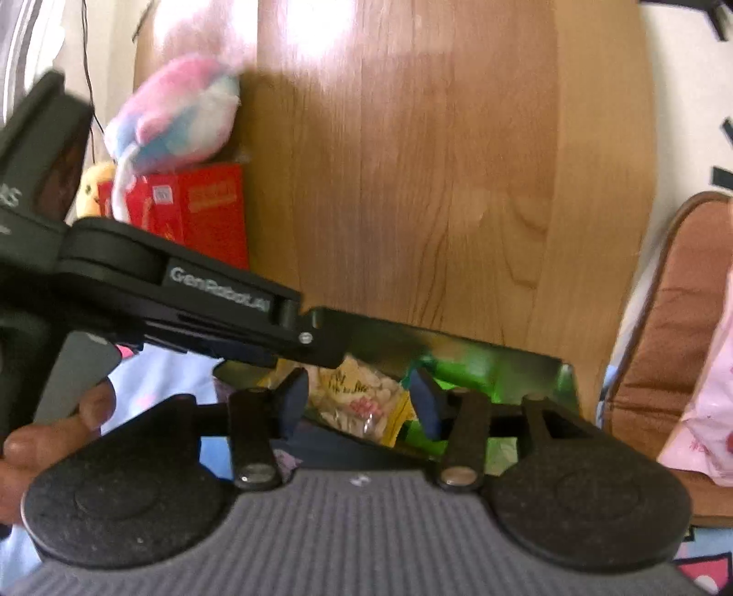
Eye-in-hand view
**Work out how far point (x=403, y=31) is from the box at (x=517, y=366). Give it in m. Answer in a sentence.**
distance from point (x=403, y=31) to the box at (x=517, y=366) is roughly 0.294 meters

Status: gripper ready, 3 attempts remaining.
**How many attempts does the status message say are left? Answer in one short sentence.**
There are 3 attempts left.

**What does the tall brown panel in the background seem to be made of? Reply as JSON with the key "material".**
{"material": "wood"}

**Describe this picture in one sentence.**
A black gripper faces an open dark container with packaged items in it, in front of a tall brown panel, with a red box and a fluffy pastel toy to the left and a brown padded piece to the right.

**Give me the range from the camera to the plush toy at (x=174, y=114). Give it in m. Answer in a sentence.**
The plush toy at (x=174, y=114) has a depth from the camera of 0.255 meters.

**How much farther off is the box at (x=517, y=366) than point (x=205, y=431)? Give it in m. Answer in a sentence.**
The extra depth of the box at (x=517, y=366) over point (x=205, y=431) is 0.140 meters.

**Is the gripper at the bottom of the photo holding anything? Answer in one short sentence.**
No, its jaws are open and it doesn't appear to be holding anything.

